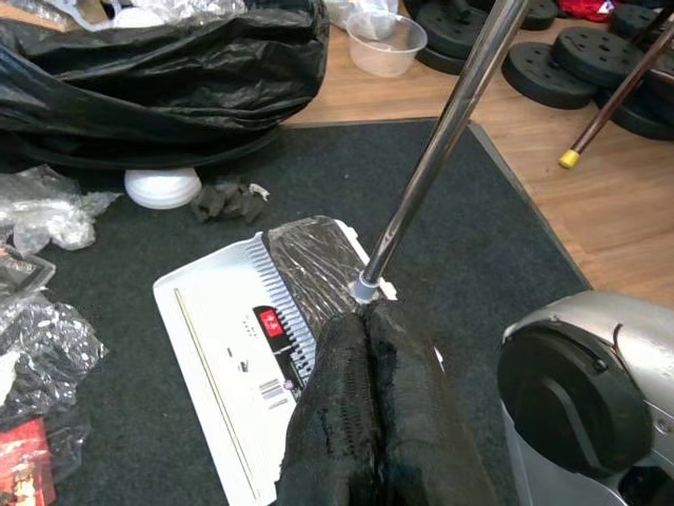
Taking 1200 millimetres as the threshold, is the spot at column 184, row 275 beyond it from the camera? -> no
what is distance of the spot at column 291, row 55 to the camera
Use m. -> 0.549
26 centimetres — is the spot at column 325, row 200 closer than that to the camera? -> no
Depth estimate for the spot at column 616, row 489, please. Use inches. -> 9.4
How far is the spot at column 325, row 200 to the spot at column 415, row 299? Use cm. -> 19.4
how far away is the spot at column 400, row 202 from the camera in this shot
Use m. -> 0.342
